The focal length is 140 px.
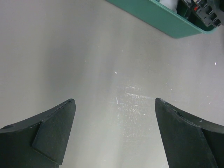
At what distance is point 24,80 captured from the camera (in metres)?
0.25

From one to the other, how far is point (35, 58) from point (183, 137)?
0.27 m

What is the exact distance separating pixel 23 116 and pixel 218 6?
364 mm

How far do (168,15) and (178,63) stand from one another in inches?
5.41

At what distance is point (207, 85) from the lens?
0.36 metres

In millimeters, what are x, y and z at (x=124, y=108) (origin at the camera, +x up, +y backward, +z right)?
(-56, -307, 24)

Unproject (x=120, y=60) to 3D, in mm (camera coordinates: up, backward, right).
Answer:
(51, -296, 15)

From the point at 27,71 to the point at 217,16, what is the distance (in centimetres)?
32.6

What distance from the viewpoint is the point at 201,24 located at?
268mm

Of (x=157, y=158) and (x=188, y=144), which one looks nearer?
(x=188, y=144)

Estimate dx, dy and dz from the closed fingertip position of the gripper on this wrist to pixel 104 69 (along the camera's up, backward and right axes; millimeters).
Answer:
(51, -140, -21)

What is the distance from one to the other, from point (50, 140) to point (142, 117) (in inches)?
10.11

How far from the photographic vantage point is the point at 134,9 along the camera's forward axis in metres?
0.26

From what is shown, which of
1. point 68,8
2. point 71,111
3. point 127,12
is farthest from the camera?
point 127,12

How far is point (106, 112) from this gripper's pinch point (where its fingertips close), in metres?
0.15

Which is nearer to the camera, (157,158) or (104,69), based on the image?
(104,69)

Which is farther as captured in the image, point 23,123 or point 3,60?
point 3,60

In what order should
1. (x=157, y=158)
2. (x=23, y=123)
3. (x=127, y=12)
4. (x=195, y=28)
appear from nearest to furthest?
(x=23, y=123)
(x=195, y=28)
(x=127, y=12)
(x=157, y=158)

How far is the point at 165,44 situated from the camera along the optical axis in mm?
320

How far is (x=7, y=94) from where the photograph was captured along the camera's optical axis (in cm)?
24.9

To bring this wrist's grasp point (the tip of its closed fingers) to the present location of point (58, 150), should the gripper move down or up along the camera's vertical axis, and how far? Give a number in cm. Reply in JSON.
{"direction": "down", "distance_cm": 3.2}

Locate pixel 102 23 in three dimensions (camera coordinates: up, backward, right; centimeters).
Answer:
(12.6, -28.0, -2.3)

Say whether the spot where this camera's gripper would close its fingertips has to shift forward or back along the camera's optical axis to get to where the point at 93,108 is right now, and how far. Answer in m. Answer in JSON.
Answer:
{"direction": "forward", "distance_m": 0.141}

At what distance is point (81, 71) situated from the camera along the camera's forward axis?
10.94 inches

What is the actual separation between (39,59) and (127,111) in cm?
21.0

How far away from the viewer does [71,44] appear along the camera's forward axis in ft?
0.88

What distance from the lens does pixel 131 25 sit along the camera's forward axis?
0.30 m
